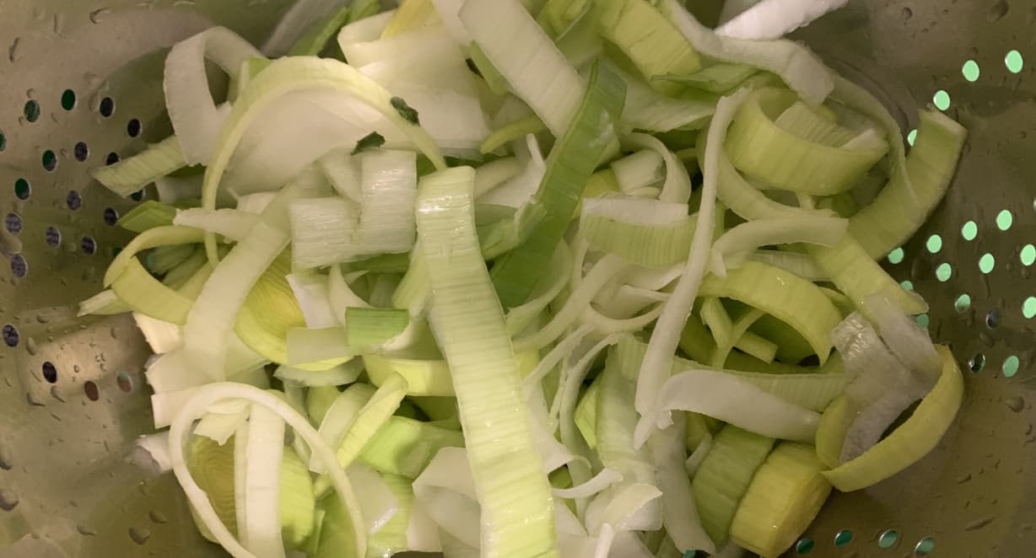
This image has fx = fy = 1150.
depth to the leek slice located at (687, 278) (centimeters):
25.5
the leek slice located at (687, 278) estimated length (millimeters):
80
